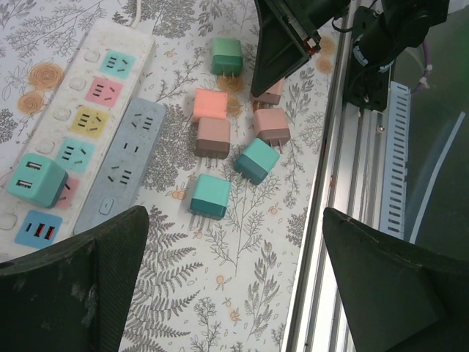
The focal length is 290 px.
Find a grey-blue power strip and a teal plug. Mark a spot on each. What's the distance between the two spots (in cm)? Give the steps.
Grey-blue power strip: at (113, 193), depth ≈ 30.9 cm
Teal plug: at (38, 181), depth ≈ 25.4 cm
Gap in the image plane ≈ 4.7 cm
Depth gap = 30.9 - 25.4 = 5.5 cm
Straight-line distance = √(gap in the image plane² + depth gap²) = √(4.7² + 5.5²) = 7.2 cm
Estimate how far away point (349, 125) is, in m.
0.432
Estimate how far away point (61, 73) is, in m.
0.366
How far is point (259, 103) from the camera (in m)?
0.409
